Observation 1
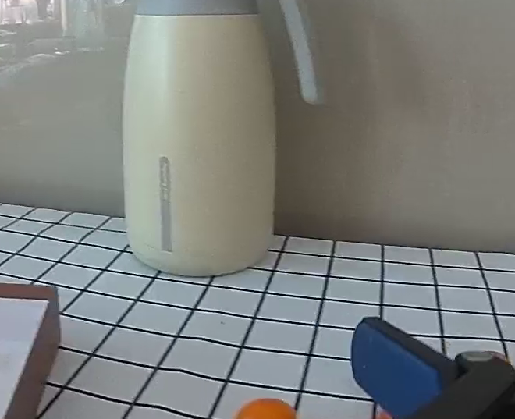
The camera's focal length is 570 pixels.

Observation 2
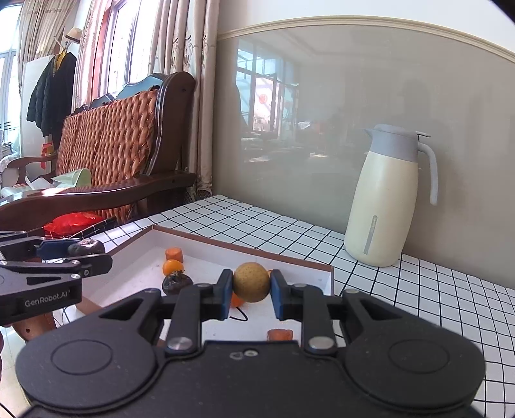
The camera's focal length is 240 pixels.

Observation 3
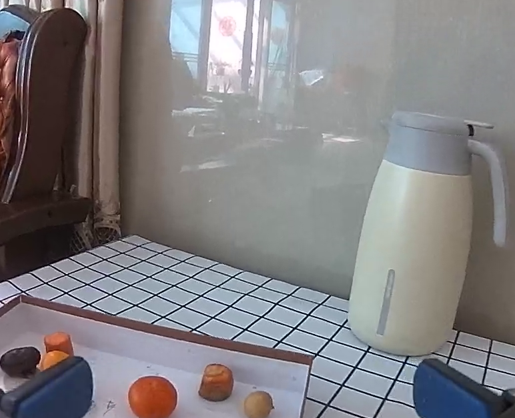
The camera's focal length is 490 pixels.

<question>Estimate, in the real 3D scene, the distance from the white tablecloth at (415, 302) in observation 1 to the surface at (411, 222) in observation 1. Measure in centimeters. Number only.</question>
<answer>14</answer>
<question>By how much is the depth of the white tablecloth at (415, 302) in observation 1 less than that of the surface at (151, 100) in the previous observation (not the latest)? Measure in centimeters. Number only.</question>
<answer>20</answer>
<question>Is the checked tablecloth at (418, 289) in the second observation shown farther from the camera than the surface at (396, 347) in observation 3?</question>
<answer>nope</answer>
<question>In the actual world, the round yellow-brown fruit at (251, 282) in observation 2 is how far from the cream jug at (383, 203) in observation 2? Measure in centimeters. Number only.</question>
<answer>36</answer>
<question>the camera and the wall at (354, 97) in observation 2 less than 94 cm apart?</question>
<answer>yep</answer>
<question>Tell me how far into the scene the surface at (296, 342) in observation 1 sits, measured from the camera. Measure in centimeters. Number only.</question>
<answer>40</answer>
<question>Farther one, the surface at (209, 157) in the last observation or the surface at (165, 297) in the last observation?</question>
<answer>surface at (209, 157) in the last observation</answer>
